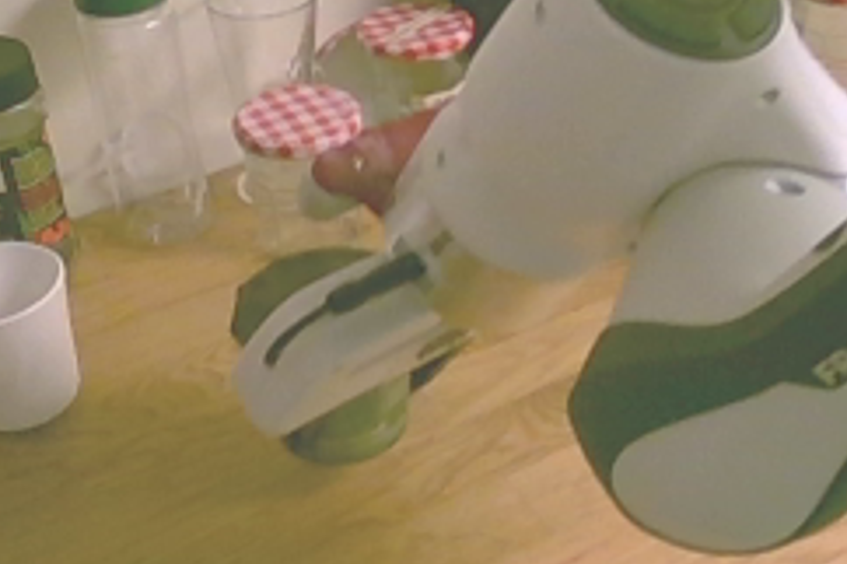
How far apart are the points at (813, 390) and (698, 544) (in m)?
0.08
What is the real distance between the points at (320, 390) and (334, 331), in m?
0.04
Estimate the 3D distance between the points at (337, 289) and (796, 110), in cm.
18.3
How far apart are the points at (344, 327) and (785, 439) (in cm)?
19.5
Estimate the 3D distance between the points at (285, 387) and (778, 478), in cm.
22.0
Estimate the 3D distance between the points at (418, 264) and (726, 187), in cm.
13.4
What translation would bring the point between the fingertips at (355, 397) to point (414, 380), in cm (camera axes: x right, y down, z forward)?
3.2, -0.9, 0.9
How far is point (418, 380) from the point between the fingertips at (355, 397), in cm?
3.5
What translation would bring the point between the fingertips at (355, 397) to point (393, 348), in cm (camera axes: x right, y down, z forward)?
2.1, -2.9, -14.1
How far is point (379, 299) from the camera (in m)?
0.56
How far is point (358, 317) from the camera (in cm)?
54.8
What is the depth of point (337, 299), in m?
0.53
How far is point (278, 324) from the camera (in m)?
0.56
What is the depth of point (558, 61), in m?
0.45
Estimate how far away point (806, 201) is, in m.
0.46
